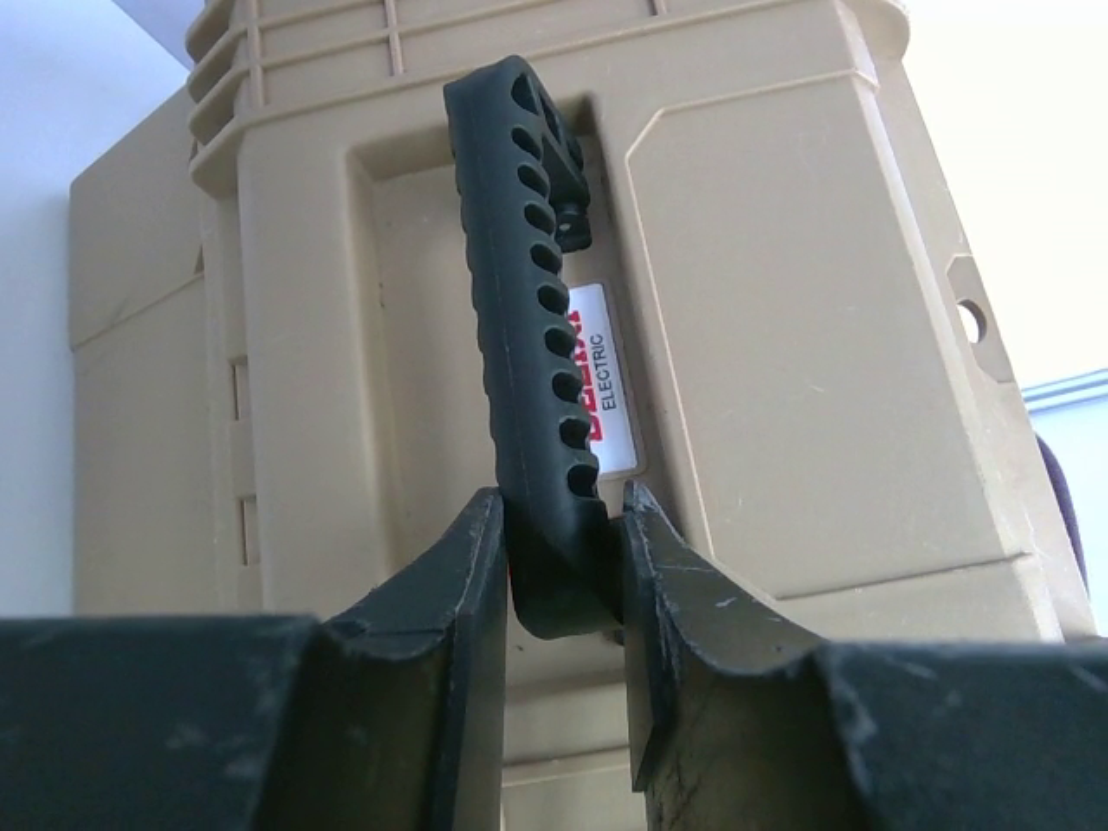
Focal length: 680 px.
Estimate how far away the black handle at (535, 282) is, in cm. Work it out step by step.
True size ~ 12.4 cm
Endpoints: (505, 60), (583, 631)
Size in pixels = sqrt((583 - 505)**2 + (631 - 60)**2) = 576 px
Distance = focal length * true size / size in pixels = 680 * 12.4 / 576 = 14.6 cm
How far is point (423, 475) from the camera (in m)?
0.20
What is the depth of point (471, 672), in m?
0.08
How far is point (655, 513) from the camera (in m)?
0.12
